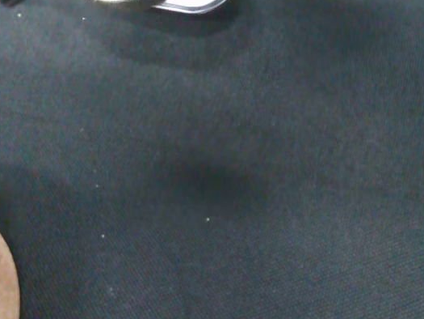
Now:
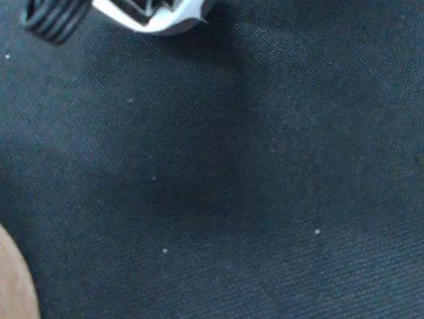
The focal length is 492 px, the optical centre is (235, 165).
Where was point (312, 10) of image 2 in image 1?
[218, 56]
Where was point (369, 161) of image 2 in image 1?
[248, 169]
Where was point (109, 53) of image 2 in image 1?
[68, 94]
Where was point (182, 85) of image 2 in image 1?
[120, 117]
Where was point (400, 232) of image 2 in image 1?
[264, 218]
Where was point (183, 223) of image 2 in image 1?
[117, 217]
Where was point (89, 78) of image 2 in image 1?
[53, 113]
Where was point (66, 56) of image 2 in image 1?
[36, 97]
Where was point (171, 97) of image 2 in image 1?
[112, 126]
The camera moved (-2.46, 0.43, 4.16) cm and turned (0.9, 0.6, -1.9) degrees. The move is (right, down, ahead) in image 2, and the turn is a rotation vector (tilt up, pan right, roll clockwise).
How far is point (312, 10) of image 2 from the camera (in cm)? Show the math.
Match in image 1: (218, 56)
Lens distortion: small
Without the rotation = (218, 56) rotated by (-0.9, -0.6, 1.9) degrees = (216, 63)
Shift in x = 216 - 312 = -96 px
Pixels from centre = 216 - 235 = -19 px
Depth = (focal length * move right - pixels from centre * move ahead) / shift = (492 * (-2.46) - (-19) * 4.16) / (-96) = (-1210.32 - (-79.04)) / (-96) = -1131.28 / (-96) = 11.8 cm
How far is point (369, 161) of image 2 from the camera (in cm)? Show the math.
Match in image 1: (248, 169)
Lens distortion: small
Without the rotation = (248, 169) rotated by (-0.9, -0.6, 1.9) degrees = (243, 177)
Shift in x = 243 - 369 = -126 px
Pixels from centre = 243 - 235 = 8 px
Depth = (focal length * move right - pixels from centre * move ahead) / shift = (492 * (-2.46) - 8 * 4.16) / (-126) = (-1210.32 - 33.28) / (-126) = -1243.6 / (-126) = 9.9 cm
